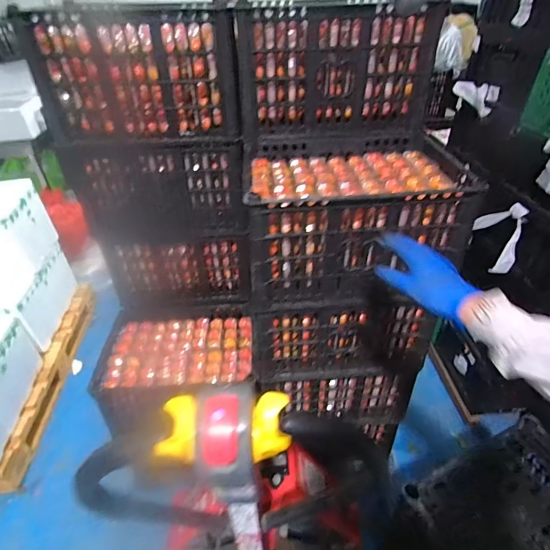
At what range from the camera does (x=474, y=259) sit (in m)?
1.228

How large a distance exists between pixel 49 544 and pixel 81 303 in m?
1.137

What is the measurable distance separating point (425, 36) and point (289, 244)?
0.543m

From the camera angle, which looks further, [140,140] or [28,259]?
[28,259]

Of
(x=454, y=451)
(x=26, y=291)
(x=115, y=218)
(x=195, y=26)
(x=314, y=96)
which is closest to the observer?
(x=195, y=26)

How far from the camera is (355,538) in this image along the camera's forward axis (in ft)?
4.012

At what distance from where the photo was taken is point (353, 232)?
2.432ft

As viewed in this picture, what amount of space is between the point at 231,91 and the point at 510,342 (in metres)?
0.775

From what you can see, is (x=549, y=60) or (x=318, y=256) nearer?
(x=318, y=256)

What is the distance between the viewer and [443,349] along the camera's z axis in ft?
5.168

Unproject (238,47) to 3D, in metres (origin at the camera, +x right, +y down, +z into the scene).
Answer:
(-0.081, -0.509, 0.805)

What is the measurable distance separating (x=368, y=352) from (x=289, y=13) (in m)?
0.833

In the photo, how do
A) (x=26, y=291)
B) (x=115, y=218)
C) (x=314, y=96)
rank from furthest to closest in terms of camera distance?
(x=26, y=291), (x=115, y=218), (x=314, y=96)

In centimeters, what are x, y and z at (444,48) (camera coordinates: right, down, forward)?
(104.0, -138.3, 220.5)

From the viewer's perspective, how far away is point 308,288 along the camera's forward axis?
2.752ft

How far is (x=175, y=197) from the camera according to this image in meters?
1.037

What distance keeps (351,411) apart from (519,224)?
0.772m

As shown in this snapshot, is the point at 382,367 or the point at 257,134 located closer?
the point at 257,134

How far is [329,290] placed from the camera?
2.779ft

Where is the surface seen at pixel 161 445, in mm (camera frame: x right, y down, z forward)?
(-122, 183, 387)

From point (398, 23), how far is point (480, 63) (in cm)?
60.7

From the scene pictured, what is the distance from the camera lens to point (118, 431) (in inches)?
40.38

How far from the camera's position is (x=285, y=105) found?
0.882 meters
